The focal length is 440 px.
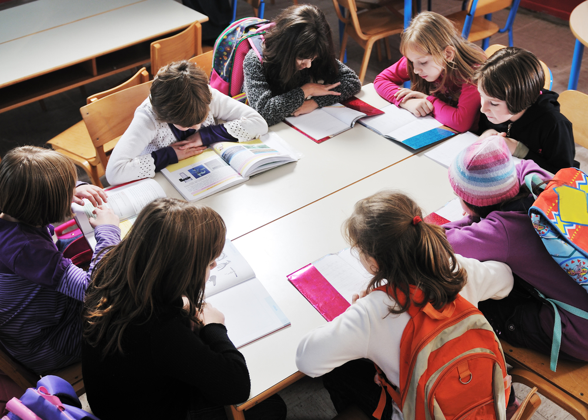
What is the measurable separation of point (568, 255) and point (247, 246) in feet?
2.96

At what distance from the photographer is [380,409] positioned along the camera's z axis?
1.12 metres

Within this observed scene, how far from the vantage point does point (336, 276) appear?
1309 millimetres

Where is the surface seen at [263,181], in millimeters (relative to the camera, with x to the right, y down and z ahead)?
(-117, -110, 1696)

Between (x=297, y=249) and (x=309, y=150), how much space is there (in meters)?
0.58

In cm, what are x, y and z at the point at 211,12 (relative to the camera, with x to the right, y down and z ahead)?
(-64, -155, 343)

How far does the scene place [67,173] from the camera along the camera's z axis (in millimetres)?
1229

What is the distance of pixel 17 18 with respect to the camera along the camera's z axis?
10.00 feet

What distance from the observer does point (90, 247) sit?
4.72ft

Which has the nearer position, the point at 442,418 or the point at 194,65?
the point at 442,418

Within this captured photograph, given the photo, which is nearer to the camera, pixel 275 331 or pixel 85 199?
pixel 275 331

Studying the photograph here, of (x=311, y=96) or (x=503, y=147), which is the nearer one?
(x=503, y=147)

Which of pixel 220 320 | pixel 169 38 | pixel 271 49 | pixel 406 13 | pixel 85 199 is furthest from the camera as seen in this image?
pixel 406 13

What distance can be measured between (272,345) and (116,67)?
2.37 m

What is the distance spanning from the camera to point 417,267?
3.14ft

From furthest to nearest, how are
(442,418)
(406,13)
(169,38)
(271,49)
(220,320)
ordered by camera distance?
(406,13), (169,38), (271,49), (220,320), (442,418)

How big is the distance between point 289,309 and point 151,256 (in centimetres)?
46

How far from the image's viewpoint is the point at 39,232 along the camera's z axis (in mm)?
1246

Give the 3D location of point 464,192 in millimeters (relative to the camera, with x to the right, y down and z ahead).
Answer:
(490, -50, 1257)

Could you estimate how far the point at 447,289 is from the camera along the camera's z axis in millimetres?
958

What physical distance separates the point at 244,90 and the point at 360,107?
574 millimetres

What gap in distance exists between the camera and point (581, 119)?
5.86 feet

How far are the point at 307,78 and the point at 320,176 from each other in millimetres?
683
